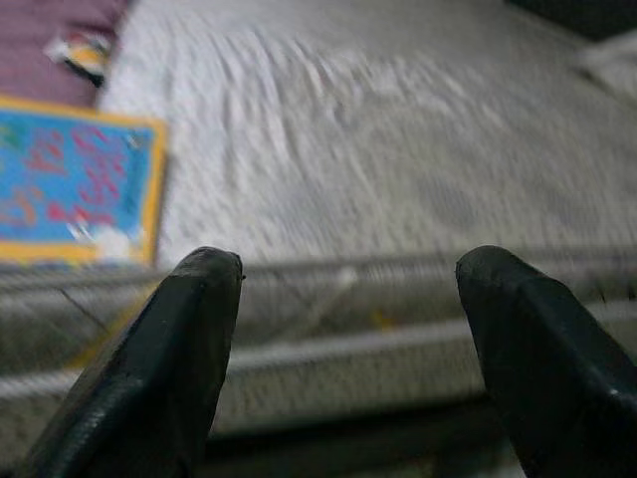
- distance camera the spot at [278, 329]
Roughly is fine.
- Maybe 0.32 metres.
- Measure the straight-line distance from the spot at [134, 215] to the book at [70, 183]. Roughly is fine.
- 0.06 metres or so.
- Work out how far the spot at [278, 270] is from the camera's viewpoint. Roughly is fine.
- Estimated at 0.32 metres.
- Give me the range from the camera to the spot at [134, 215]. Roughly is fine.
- The spot at [134, 215] sits about 0.32 metres away.
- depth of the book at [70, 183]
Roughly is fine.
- Looks like 0.32 metres.
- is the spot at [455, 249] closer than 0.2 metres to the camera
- nope
